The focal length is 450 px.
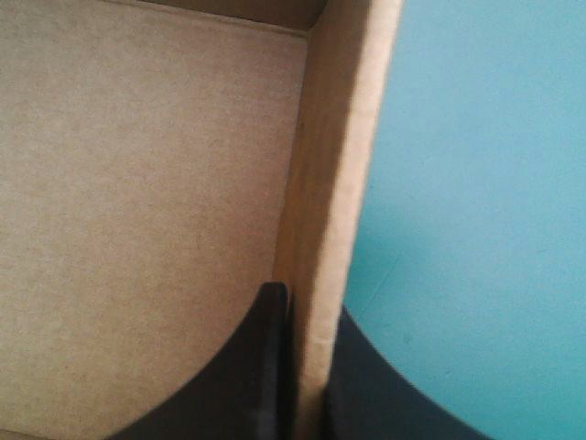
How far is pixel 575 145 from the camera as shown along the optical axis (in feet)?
0.559

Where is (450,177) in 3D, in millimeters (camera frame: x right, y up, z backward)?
(60, 8, -174)

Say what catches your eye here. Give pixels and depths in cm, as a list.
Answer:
- tray floor (137, 182): 17.4 cm

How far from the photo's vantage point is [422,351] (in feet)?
0.587

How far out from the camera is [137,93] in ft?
0.560

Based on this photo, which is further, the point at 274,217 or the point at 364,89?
the point at 274,217

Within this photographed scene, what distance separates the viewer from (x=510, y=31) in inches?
6.64

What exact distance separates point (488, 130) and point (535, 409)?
11.0 centimetres

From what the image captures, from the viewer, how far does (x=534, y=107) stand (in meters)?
0.170

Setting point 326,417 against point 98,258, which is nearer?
point 326,417

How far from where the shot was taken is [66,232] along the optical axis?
0.178m

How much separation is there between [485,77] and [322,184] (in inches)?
4.52

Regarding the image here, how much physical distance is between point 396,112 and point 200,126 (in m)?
0.075

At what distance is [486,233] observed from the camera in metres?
0.175

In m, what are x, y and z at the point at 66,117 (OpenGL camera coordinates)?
(-0.085, 0.031, -0.173)

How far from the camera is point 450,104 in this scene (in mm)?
172

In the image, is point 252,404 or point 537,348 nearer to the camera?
point 252,404

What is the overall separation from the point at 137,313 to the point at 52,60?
0.335ft
